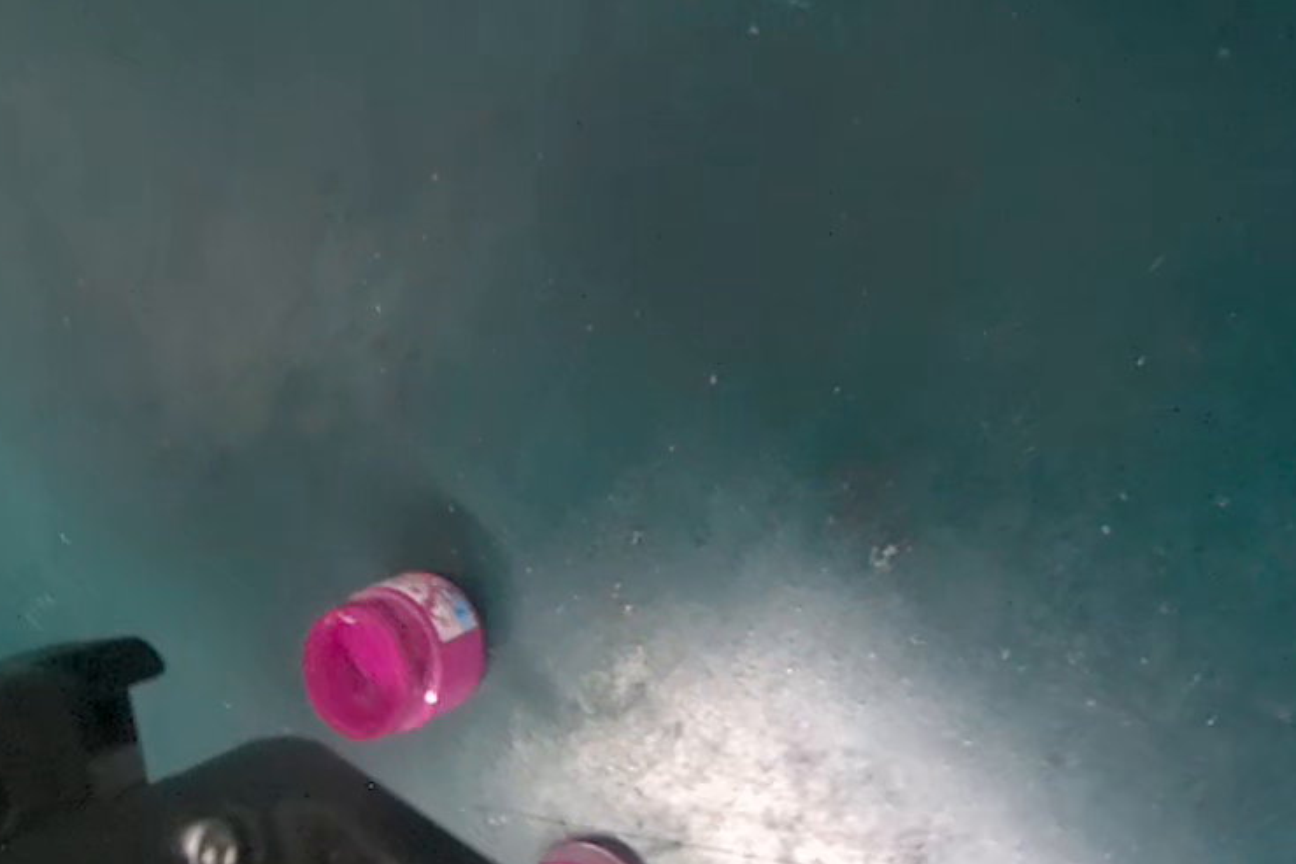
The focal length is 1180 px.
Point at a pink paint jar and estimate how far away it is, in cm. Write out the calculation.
Position in the image: (398, 649)
Edge pixels: (309, 699), (478, 615)
Size in the image = √((478 - 309)² + (699 - 615)²) = 189 px
Physical size ≈ 4.5 cm
Depth = focal length × physical size / size in the image = 1180 × 4.5 / 189 = 28.1 cm
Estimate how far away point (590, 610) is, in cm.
28.5
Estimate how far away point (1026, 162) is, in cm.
22.9
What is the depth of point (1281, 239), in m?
0.213
